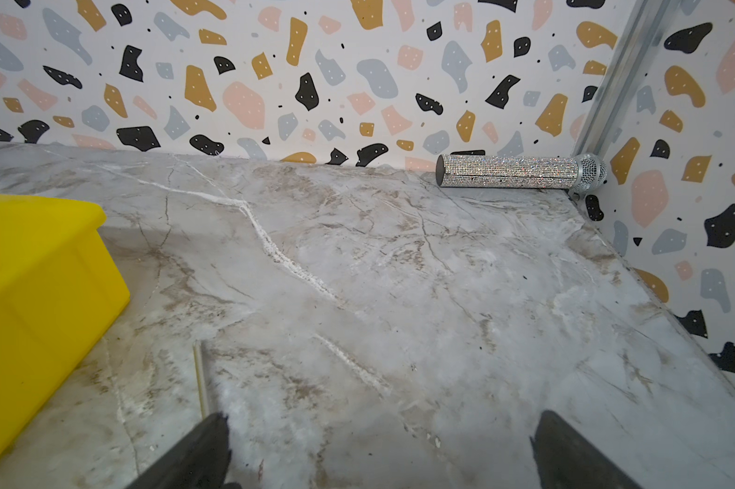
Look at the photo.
<question>the glittery silver microphone at [509, 171] less than 63 cm from the end effector fingertips</question>
<answer>Yes</answer>
<question>How far should you strafe to line up with the thin shaft at [202, 379] (cm)? Use a full sentence.</question>
<answer>Seen from the wrist camera, the thin shaft at [202, 379] is offset from the fingertips by 11.1 cm to the left.</answer>
<question>What's the camera depth reading for the thin shaft at [202, 379] (cm)? Use a full sentence.</question>
<answer>The distance from the camera to the thin shaft at [202, 379] is 19.7 cm.</answer>
